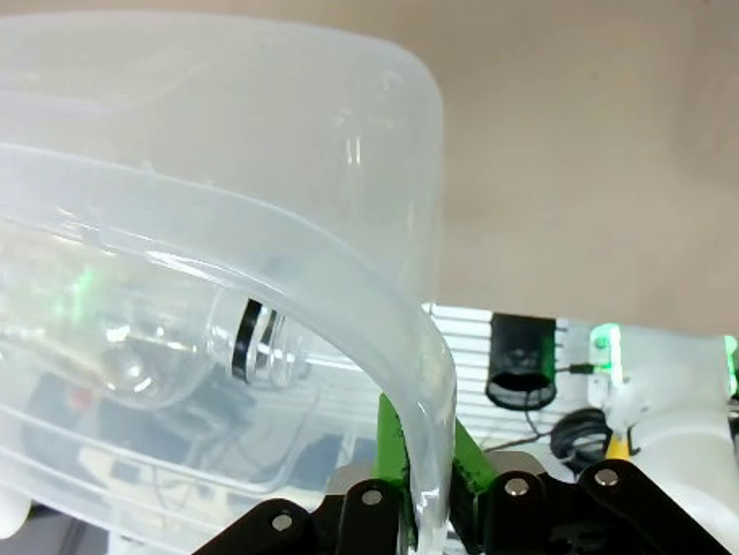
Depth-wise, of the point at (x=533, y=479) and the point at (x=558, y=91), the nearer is the point at (x=533, y=479).
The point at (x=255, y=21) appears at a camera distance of 33 centimeters.
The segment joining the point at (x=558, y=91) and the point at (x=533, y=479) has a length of 28 centimeters.
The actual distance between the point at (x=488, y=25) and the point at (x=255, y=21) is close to 14 centimeters.
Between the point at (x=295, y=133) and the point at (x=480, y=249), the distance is 17 centimeters.
